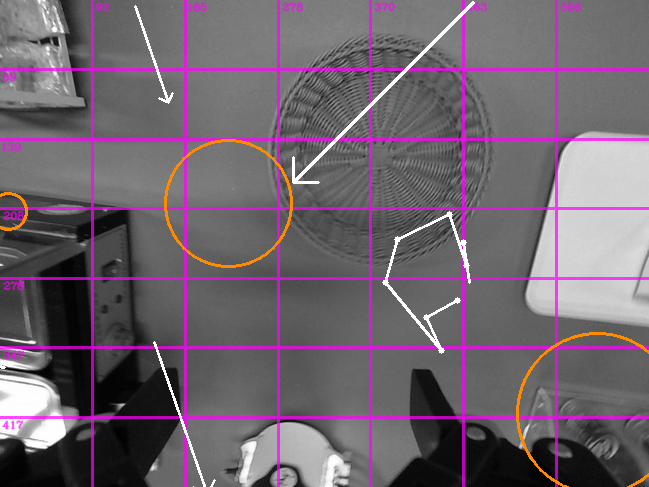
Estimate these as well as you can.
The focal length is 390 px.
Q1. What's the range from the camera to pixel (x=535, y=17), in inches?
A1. 19.3 inches

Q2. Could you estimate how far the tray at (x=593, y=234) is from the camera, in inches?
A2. 22.2 inches

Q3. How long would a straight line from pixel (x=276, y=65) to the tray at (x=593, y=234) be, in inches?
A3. 20.1 inches

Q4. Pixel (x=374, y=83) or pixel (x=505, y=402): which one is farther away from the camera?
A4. pixel (x=505, y=402)

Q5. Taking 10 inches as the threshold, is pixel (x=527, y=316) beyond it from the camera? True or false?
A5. true

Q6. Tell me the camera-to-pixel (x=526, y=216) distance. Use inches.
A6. 22.2 inches

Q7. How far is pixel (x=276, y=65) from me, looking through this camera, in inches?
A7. 21.2 inches

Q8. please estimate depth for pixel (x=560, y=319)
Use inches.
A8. 23.9 inches

